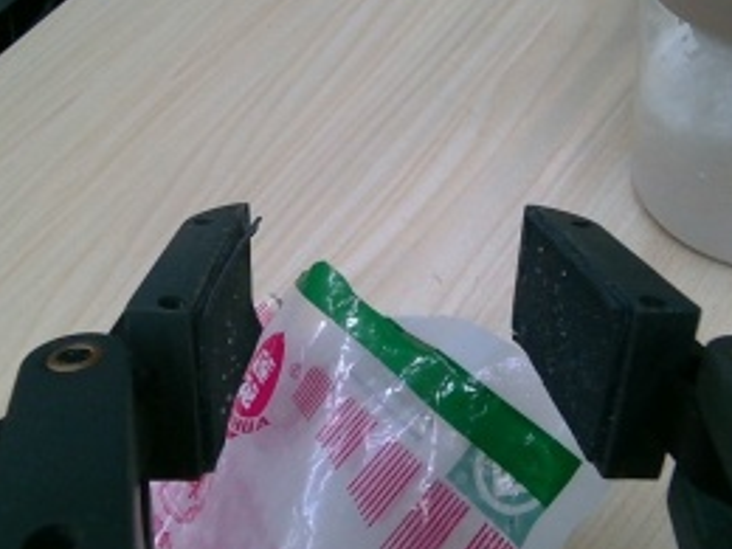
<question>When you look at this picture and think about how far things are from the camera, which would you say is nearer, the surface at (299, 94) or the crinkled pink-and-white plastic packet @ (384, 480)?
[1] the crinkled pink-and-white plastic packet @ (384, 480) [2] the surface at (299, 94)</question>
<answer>[1] the crinkled pink-and-white plastic packet @ (384, 480)</answer>
